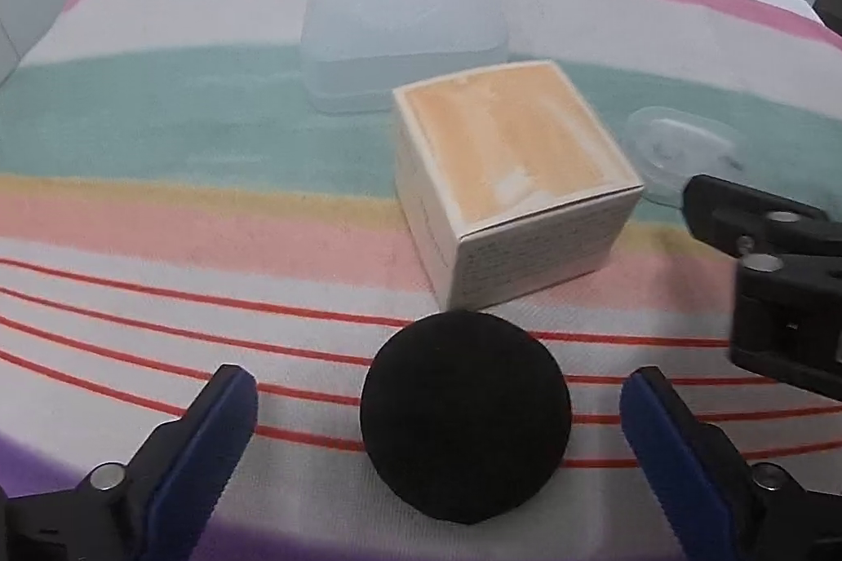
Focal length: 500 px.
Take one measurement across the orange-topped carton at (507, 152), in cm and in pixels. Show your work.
True size ≈ 6.4 cm
Opposite edges: (479, 67), (551, 285)
Size in pixels = √((551 − 479)² + (285 − 67)²) = 230 px
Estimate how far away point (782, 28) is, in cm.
24.8
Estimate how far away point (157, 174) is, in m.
0.170
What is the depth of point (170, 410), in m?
0.123
